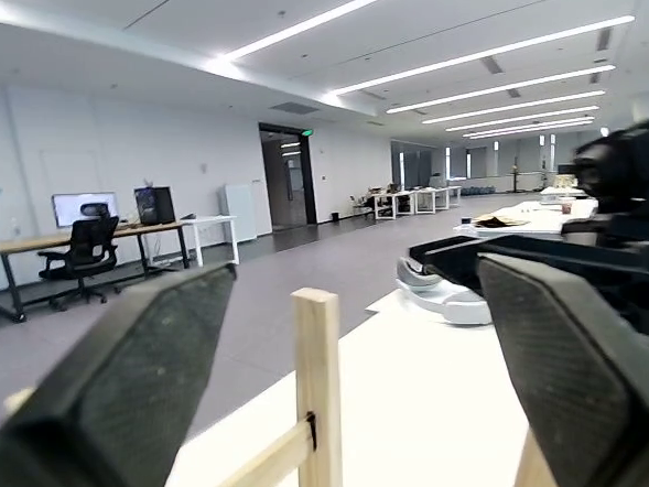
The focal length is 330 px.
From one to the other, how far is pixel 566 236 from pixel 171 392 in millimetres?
217

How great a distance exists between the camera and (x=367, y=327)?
656mm

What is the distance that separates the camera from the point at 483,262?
0.09 meters

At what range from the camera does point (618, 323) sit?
5.6 centimetres

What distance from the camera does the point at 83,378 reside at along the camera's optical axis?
49 mm

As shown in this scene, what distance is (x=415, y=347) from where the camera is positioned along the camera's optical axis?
0.57m

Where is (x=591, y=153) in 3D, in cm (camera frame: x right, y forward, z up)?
(15.2, 18.8, 5.1)

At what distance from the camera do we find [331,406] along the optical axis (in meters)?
0.19

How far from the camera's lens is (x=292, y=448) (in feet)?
0.60

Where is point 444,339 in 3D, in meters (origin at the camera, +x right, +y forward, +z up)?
(0.219, 0.595, -0.176)

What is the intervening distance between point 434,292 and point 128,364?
754 millimetres

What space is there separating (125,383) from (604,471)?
0.08m

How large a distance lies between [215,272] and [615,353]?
0.08 meters

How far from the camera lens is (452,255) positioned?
17.1 cm

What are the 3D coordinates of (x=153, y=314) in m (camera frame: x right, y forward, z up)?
(-0.031, 0.061, -0.013)

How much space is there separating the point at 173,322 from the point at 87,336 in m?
0.01

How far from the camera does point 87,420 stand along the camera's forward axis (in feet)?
0.15
